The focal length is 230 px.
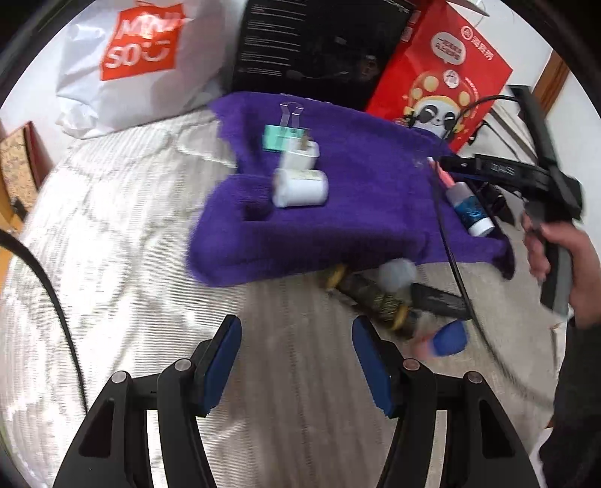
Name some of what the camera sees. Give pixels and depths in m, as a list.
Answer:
- dark gold-banded tube (370, 298): 0.148 m
- striped bed (132, 233): 0.139 m
- white ball (397, 272): 0.152 m

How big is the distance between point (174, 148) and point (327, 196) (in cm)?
16.3

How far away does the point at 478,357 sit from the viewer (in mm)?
156

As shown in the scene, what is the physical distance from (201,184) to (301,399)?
6.98 inches

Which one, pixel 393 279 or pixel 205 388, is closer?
pixel 205 388

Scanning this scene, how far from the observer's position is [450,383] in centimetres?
6.4

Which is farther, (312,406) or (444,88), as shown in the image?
(444,88)

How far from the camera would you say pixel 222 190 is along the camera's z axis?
128mm

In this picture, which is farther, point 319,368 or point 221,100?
point 221,100

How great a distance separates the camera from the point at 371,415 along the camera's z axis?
0.117 m

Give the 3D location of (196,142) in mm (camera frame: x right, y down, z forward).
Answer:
(-105, -124, 203)

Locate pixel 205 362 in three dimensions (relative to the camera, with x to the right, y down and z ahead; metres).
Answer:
(-0.034, 0.038, 0.076)

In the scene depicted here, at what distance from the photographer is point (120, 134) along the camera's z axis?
18.6 cm

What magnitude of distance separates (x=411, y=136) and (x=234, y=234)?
0.317 m

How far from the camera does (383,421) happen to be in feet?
0.380

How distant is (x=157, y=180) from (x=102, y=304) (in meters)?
0.115

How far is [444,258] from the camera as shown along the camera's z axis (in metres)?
0.194

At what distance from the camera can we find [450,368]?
0.145 metres
